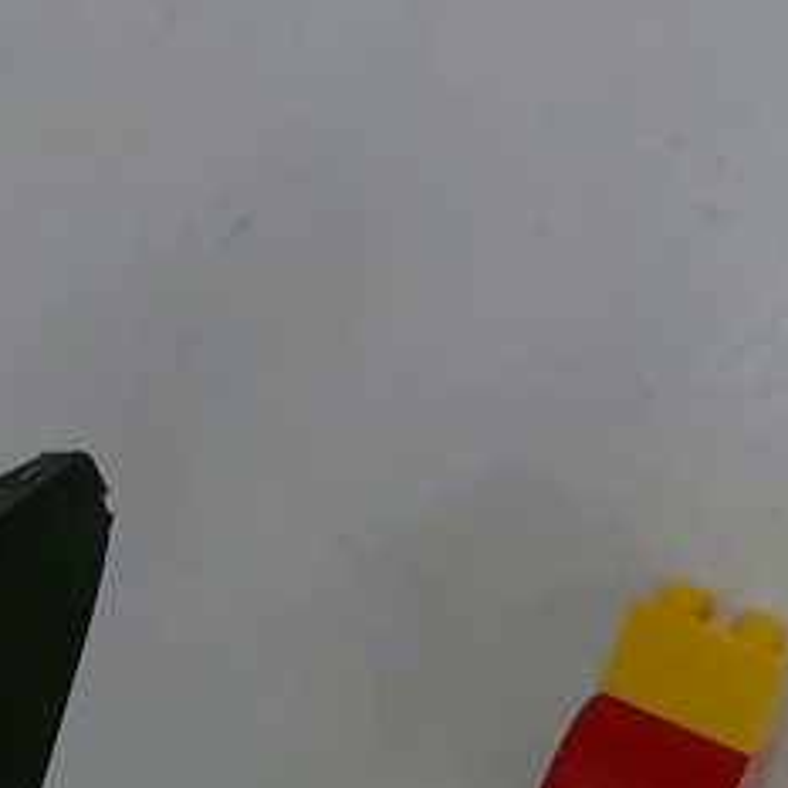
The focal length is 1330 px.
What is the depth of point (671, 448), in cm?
29.9
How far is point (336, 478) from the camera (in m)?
0.321
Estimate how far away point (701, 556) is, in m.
0.293
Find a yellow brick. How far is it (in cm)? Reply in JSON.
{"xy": [705, 674], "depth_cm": 24.6}
